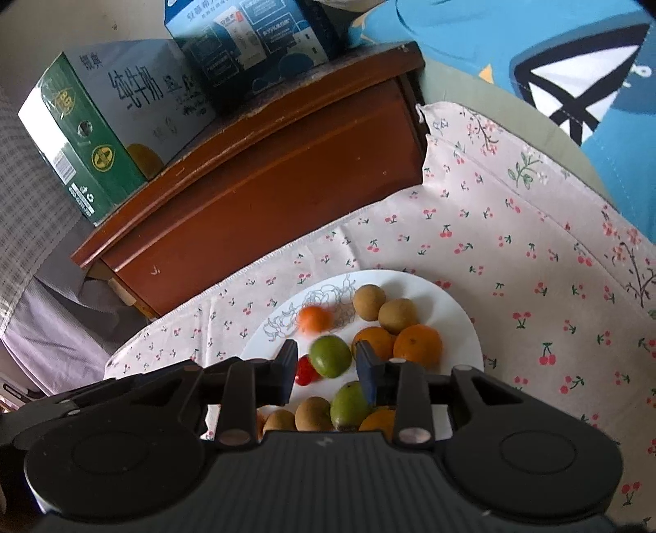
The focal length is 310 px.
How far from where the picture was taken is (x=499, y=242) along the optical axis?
9.34 inches

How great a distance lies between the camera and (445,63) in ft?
0.669

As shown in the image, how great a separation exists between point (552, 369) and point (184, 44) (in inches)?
26.07

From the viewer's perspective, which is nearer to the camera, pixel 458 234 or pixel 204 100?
pixel 458 234

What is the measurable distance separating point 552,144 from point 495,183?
3.35 inches

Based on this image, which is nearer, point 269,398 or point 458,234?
point 269,398

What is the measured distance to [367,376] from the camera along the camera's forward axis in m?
0.100

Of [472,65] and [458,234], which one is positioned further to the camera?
[458,234]

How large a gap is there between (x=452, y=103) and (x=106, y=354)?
698 mm

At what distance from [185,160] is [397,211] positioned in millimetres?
231

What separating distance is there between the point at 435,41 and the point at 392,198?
0.183 metres

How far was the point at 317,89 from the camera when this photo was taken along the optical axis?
25.0 centimetres

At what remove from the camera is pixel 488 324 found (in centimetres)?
20.0

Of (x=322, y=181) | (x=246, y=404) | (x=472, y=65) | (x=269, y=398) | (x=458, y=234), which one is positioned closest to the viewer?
(x=246, y=404)

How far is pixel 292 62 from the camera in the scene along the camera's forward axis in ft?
1.299

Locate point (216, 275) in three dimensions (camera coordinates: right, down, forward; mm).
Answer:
(-142, 0, 385)

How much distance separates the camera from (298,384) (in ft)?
0.746

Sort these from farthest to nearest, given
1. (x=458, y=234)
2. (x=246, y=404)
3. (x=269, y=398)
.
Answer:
(x=458, y=234) → (x=269, y=398) → (x=246, y=404)

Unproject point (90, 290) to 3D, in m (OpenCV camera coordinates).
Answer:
(-0.468, 0.029, 0.481)

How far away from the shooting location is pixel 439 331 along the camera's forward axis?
0.204 meters

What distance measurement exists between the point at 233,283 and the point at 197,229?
83 mm

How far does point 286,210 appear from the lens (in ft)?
1.139

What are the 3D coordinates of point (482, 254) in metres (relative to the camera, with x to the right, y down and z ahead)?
(0.139, -0.019, 0.243)
